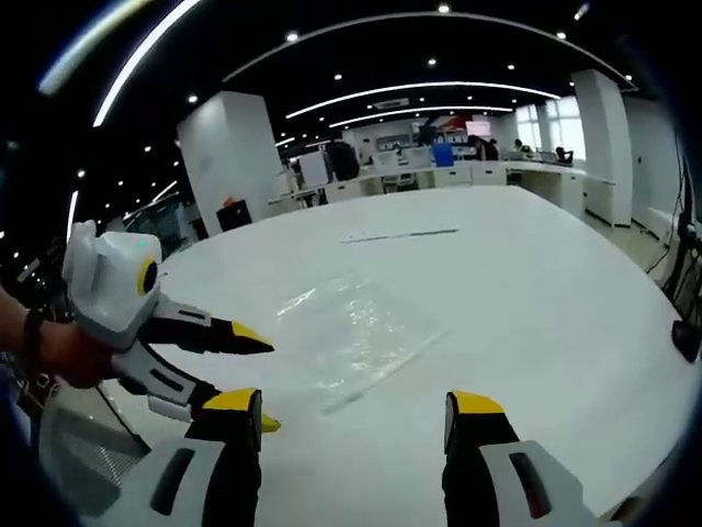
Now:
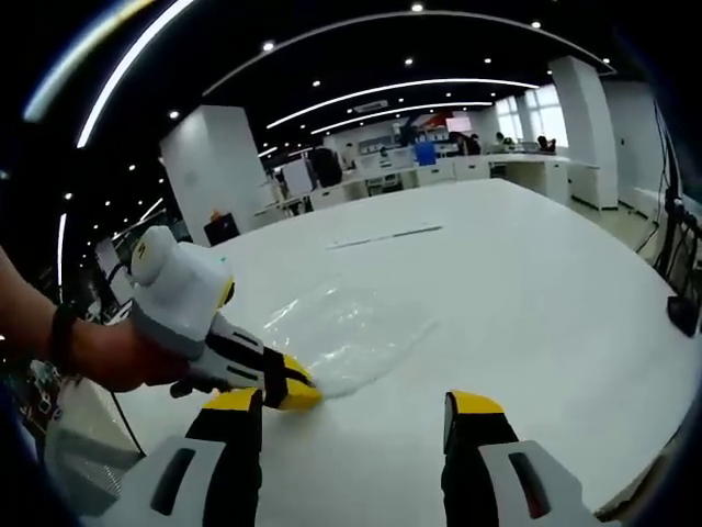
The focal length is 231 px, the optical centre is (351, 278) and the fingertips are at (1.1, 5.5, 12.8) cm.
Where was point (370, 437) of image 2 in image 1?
[373, 441]
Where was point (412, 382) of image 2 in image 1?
[419, 386]
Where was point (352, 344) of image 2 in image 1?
[363, 342]
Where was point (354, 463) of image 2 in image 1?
[356, 468]
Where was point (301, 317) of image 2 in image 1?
[316, 307]
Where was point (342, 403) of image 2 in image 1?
[349, 404]
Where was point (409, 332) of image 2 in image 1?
[419, 334]
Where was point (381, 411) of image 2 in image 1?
[386, 414]
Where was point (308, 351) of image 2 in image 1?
[319, 346]
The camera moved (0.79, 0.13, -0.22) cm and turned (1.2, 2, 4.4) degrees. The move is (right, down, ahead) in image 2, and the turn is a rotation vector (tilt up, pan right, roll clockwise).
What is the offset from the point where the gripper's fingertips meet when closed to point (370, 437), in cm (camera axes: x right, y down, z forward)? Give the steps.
Match in image 1: (373, 441)
Lens distortion: too large to triangulate
Estimated depth ≈ 15.8 cm
Right of the camera ≈ 1.6 cm
Down from the camera ≈ 13.1 cm
From the fingertips = (right, down, depth) - fingertips = (1.6, 13.1, 15.8) - (1.1, 5.5, 12.8) = (0.5, 7.6, 3.0) cm
Is that point where the fingertips would close? no
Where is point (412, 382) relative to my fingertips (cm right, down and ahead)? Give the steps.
Match in image 1: (419, 386)
Lens distortion: too large to triangulate
Estimated depth ≈ 19.1 cm
Right of the camera ≈ 5.7 cm
Down from the camera ≈ 9.5 cm
From the fingertips = (right, down, depth) - fingertips = (5.7, 9.5, 19.1) - (1.1, 5.5, 12.8) = (4.6, 4.0, 6.3) cm
Is that point where the fingertips would close? no
